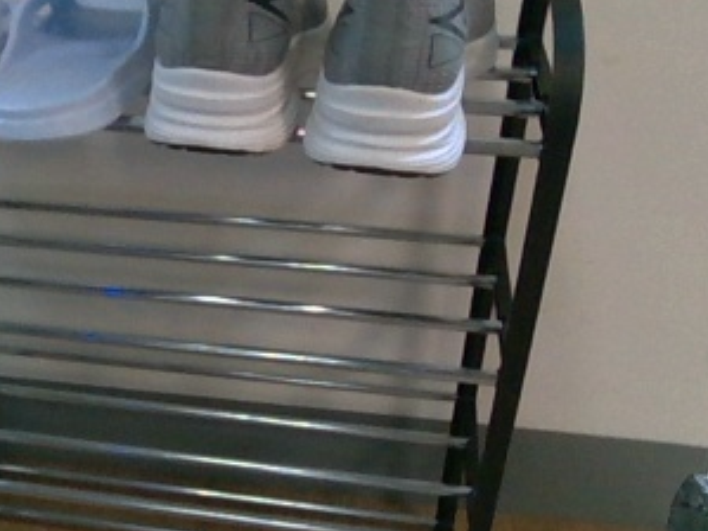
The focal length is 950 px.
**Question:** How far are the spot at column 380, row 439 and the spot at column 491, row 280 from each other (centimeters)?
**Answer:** 30.5 cm.

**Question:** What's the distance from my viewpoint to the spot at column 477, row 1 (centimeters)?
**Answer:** 51.8 cm.

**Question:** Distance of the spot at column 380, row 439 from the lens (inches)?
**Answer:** 36.7 in.

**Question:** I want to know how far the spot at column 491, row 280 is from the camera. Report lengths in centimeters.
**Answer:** 68.1 cm.

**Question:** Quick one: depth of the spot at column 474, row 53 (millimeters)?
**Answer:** 536 mm.

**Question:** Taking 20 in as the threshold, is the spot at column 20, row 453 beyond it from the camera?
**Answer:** Yes.

